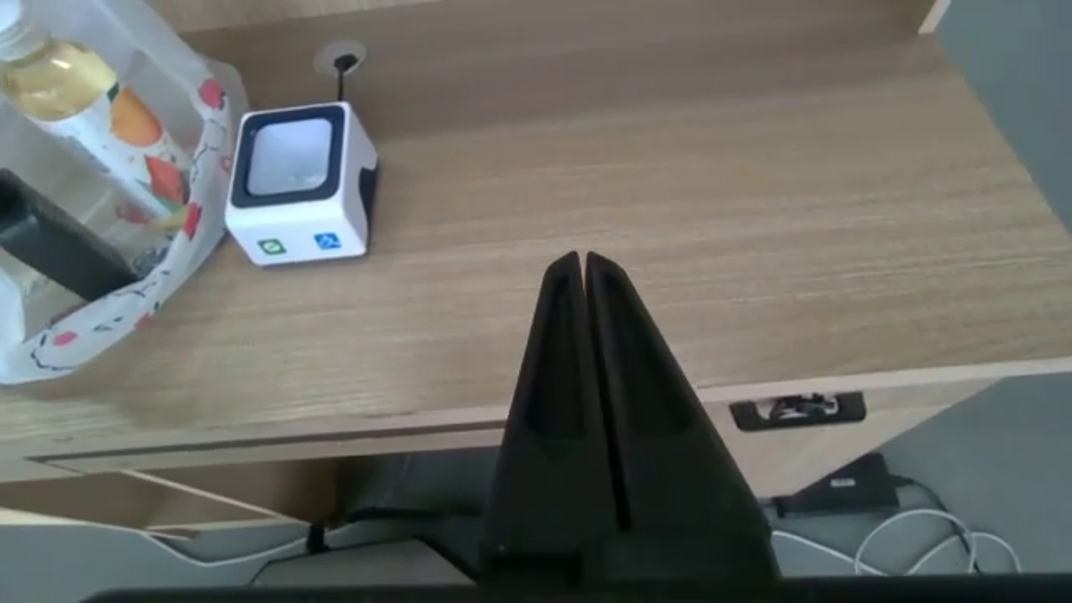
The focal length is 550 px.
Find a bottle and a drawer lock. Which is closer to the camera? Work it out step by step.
Bottle: at (69, 84), depth ≈ 37.2 cm
Drawer lock: at (801, 407), depth ≈ 42.8 cm
Comparison: 37.2 < 42.8
Closer to the camera: bottle
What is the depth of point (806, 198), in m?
0.432
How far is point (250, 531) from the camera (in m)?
1.018
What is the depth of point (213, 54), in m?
0.569
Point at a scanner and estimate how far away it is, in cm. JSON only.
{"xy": [300, 185], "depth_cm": 40.0}
